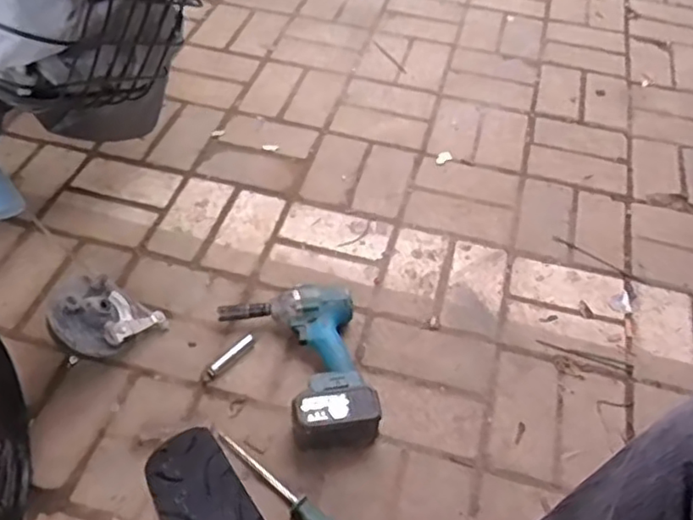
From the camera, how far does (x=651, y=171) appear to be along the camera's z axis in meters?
1.212

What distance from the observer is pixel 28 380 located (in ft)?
2.868

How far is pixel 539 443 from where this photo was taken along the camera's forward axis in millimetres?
872

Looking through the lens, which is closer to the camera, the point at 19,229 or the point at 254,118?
the point at 19,229

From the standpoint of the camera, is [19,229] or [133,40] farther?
[19,229]

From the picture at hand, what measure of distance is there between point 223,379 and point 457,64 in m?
0.870

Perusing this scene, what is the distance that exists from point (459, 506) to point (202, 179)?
0.705 m

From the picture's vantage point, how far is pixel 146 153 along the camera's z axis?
3.922ft

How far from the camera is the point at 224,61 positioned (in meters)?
1.388

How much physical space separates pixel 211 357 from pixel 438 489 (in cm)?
36.4

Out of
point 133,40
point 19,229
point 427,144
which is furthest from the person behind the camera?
point 427,144

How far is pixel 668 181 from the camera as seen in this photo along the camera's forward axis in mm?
1200

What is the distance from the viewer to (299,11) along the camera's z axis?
153.2cm

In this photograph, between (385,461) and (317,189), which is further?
(317,189)

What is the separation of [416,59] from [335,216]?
19.42 inches

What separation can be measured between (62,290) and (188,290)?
18.4 cm

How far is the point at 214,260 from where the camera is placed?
1.046 meters

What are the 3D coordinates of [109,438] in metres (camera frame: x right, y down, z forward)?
(-0.310, 0.234, 0.838)

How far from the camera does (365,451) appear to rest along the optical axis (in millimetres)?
848

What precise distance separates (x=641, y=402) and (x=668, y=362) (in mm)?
93

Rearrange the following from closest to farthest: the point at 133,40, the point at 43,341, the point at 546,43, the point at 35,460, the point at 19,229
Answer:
the point at 133,40 < the point at 35,460 < the point at 43,341 < the point at 19,229 < the point at 546,43

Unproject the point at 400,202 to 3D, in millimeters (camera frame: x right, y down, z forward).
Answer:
(96, -102, 1145)

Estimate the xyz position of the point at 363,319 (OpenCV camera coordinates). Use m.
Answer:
(0.025, 0.092, 0.984)
